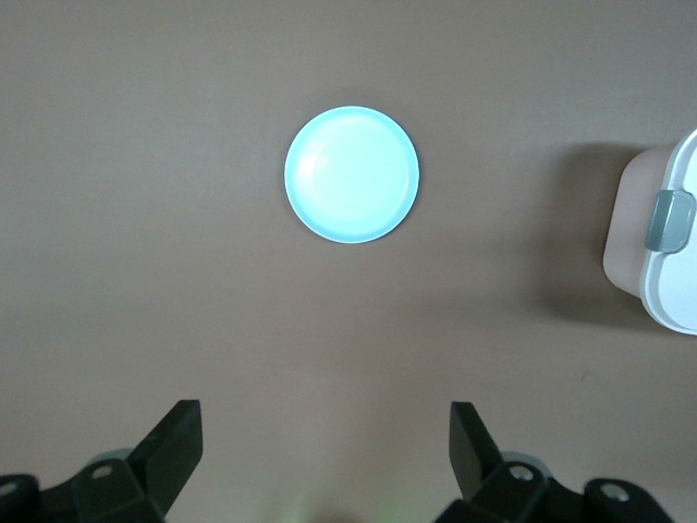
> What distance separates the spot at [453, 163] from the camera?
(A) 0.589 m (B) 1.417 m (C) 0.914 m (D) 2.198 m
A
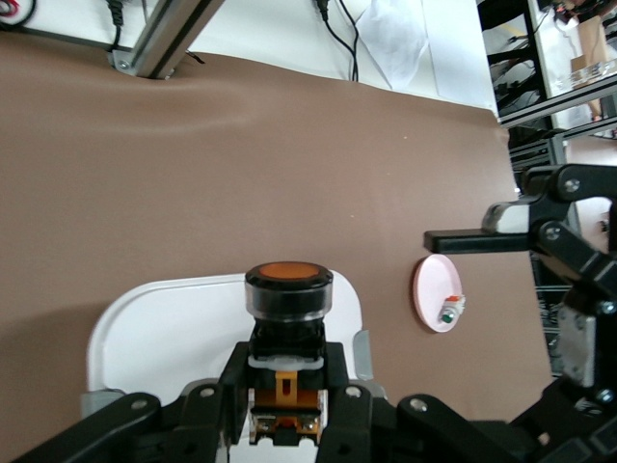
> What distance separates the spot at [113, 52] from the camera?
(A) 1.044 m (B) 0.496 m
B
